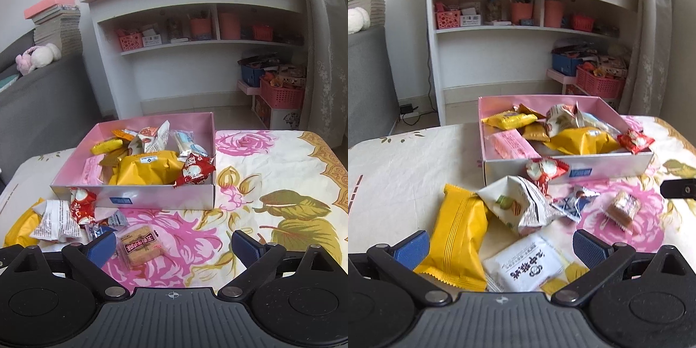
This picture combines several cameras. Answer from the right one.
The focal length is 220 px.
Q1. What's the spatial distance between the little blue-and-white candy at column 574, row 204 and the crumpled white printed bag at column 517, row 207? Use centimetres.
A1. 7.1 cm.

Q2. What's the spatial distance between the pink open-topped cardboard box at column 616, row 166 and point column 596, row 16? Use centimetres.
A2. 113.4 cm.

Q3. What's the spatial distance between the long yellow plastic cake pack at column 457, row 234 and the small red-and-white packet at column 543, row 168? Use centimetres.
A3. 11.8 cm.

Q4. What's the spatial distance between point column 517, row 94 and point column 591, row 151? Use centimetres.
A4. 103.8 cm.

